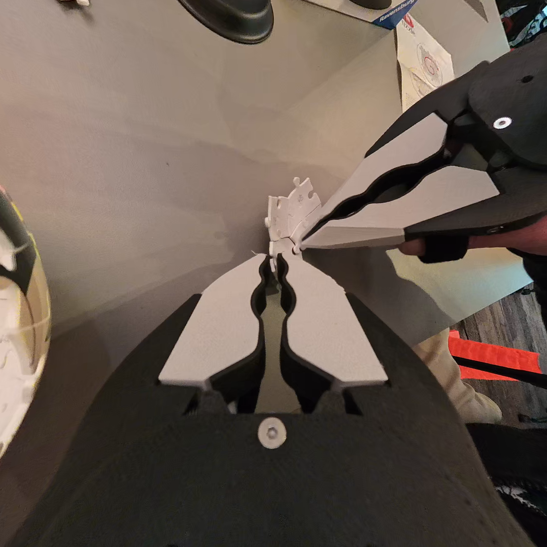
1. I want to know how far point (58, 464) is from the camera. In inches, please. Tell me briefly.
Approximately 3.8 inches.
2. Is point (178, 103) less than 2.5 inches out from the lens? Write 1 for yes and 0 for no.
0
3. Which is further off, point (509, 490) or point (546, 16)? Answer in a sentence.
Point (546, 16) sits farther back.
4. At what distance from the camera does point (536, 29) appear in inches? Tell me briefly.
Approximately 97.0 inches.
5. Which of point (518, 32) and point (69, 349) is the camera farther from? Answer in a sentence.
My answer is point (518, 32).
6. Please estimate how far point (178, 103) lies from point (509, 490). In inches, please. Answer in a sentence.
I'd say 13.0 inches.
